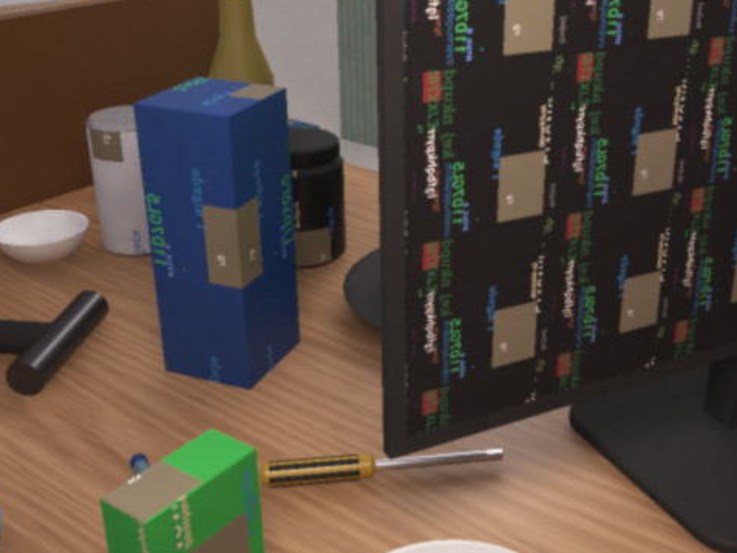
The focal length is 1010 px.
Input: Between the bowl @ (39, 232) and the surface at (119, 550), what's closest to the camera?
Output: surface at (119, 550)
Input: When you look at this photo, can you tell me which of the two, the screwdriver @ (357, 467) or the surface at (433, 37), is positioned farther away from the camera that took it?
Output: screwdriver @ (357, 467)
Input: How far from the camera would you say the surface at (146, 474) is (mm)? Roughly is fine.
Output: 492
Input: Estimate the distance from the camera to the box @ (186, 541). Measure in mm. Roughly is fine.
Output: 486
